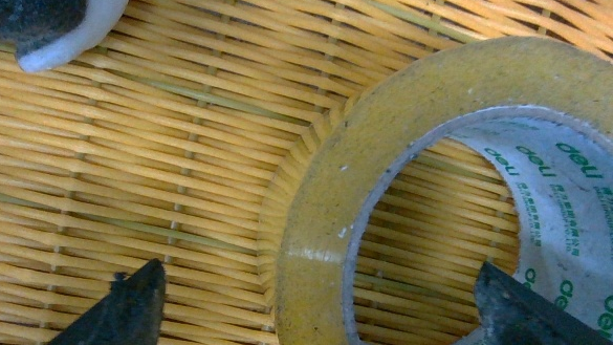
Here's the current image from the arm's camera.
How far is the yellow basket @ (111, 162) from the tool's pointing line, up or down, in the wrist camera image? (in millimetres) Jog 13 mm up.
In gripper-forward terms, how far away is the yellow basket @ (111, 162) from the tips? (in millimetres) Looks like 38 mm.
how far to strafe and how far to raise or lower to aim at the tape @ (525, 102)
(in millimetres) 45 mm right and 40 mm up, roughly.
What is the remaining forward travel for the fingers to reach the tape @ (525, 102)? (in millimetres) Roughly 12 mm ahead of the tips.
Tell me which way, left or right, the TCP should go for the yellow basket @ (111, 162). Left.
